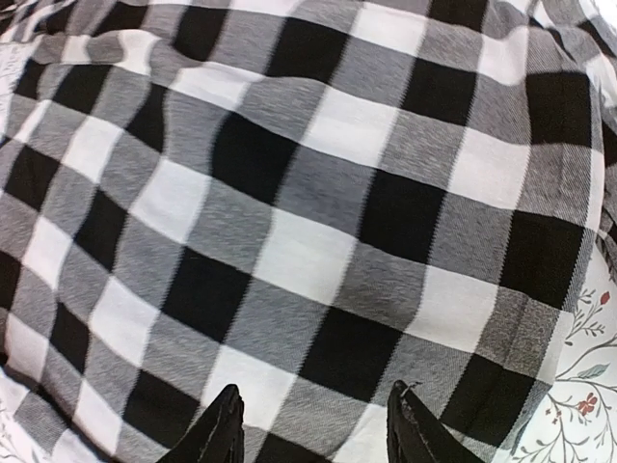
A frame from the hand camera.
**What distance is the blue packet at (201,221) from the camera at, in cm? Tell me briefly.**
I can't answer that: there isn't a blue packet in the photo.

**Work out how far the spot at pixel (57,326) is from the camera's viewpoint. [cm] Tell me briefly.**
Approximately 16.5 cm.

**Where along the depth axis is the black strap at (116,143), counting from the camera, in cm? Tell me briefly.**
This image doesn't seem to have a black strap in it.

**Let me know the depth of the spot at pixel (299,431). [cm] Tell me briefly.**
Looks like 14.6 cm.

